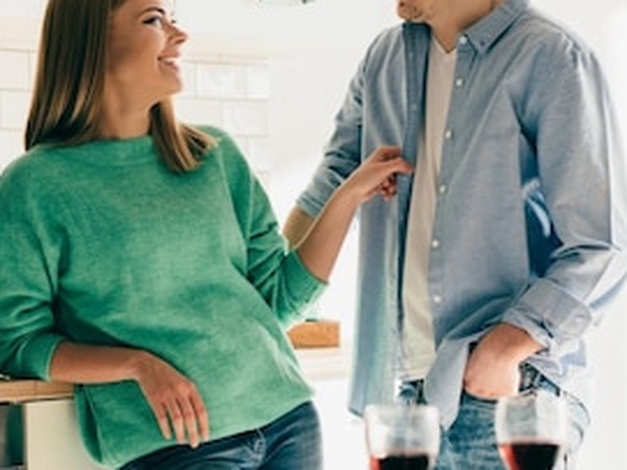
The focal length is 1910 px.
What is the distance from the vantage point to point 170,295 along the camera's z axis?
3.11 meters

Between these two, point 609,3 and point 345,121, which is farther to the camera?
point 609,3

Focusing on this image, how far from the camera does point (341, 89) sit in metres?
4.80

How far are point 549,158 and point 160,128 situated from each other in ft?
2.16

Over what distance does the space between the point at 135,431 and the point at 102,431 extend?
81 mm

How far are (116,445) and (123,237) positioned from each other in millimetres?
352

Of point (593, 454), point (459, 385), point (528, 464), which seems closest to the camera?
point (528, 464)

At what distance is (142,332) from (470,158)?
600 millimetres

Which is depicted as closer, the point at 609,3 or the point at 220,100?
the point at 220,100

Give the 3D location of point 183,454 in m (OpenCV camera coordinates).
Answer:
(-0.21, 0.35, 3.07)

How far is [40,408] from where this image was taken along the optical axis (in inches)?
130

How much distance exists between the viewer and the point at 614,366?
549cm

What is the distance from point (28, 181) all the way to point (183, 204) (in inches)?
10.5

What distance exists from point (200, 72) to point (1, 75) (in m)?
0.55

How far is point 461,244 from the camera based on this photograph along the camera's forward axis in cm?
305

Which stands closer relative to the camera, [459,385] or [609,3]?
[459,385]

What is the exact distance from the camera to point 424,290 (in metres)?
3.13

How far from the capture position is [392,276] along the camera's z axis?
317 cm

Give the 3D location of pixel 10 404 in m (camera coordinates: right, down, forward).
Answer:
(-0.52, 0.29, 3.27)

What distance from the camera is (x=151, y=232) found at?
3.10 meters

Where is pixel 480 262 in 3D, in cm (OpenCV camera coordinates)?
(26, 4, 304)

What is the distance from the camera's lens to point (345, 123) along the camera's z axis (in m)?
3.38

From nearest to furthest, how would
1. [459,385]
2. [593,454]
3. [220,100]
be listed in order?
1. [459,385]
2. [220,100]
3. [593,454]
